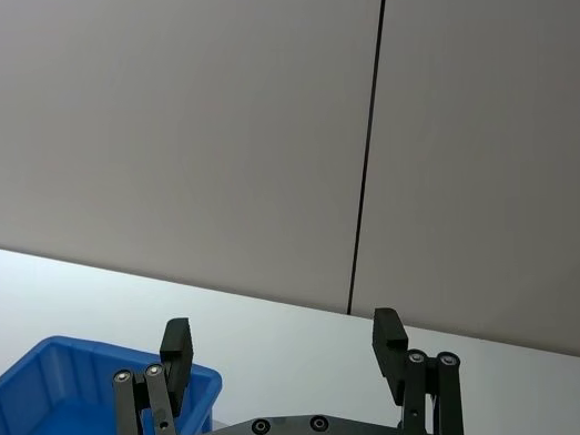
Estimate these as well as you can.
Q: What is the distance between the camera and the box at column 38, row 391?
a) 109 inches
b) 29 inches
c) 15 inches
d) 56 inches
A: c
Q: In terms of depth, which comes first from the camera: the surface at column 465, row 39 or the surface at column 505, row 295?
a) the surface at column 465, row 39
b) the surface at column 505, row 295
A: a
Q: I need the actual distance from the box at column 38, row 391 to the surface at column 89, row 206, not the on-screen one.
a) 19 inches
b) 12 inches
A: b
